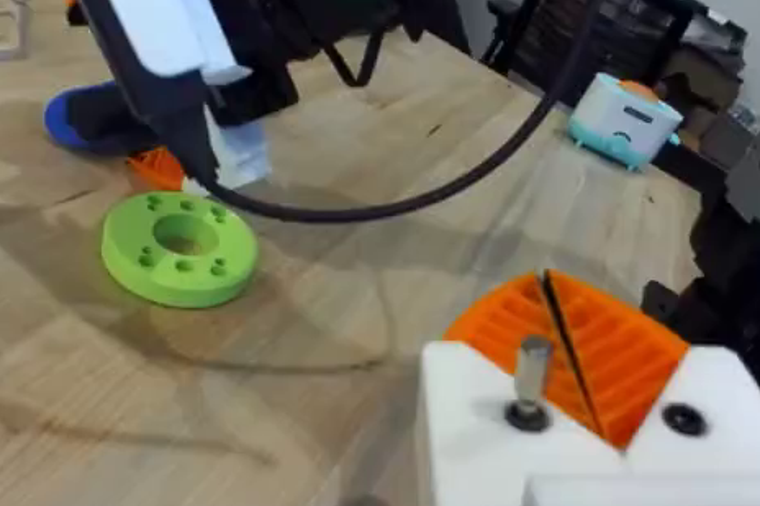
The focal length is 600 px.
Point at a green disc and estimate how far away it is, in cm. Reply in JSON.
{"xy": [179, 244], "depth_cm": 37.3}
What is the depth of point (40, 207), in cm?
35.4
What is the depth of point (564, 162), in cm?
76.9
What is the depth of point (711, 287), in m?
0.450
